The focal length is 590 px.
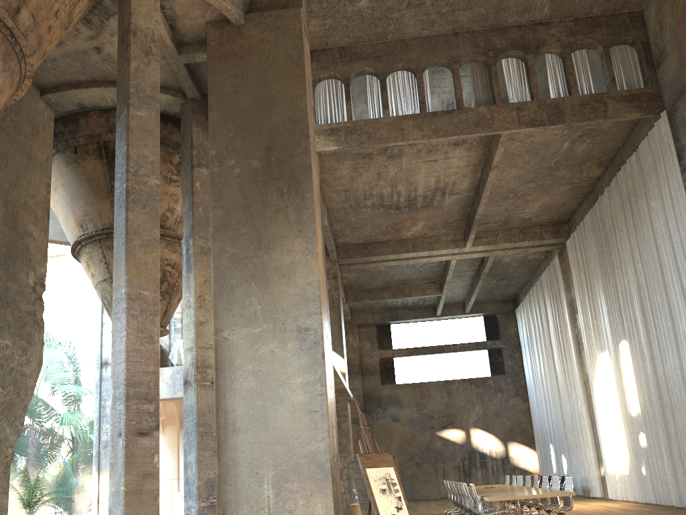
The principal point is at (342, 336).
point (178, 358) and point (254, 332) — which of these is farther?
point (178, 358)

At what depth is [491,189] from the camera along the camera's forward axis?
17.6m

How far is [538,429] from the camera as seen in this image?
2632 cm

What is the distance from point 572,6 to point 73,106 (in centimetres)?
1163

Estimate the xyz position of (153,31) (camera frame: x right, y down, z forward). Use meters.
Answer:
(-1.93, -3.10, 5.97)

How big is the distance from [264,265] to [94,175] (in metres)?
3.70

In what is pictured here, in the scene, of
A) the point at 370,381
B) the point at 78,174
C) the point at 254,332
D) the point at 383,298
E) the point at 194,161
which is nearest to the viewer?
the point at 254,332

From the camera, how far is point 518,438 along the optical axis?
92.5 ft

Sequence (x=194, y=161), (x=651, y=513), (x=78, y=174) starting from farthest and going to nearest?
(x=651, y=513) → (x=78, y=174) → (x=194, y=161)

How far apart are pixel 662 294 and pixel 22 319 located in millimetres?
13315

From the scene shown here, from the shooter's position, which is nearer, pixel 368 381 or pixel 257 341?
pixel 257 341

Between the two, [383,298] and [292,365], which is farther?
[383,298]

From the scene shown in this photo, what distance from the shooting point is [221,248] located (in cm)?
602

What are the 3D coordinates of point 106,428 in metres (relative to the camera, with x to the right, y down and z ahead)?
(-5.11, 1.98, 12.75)

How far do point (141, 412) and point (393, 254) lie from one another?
16553 mm

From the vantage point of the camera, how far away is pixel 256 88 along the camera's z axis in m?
6.41

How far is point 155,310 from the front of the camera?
5.31 metres

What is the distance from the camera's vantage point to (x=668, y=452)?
14.1m

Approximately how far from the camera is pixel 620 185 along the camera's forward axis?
15594 millimetres

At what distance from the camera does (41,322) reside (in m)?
7.16

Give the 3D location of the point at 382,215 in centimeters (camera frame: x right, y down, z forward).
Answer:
(125, -389, 1884)

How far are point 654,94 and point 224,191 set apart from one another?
11774 mm

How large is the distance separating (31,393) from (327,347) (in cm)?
371
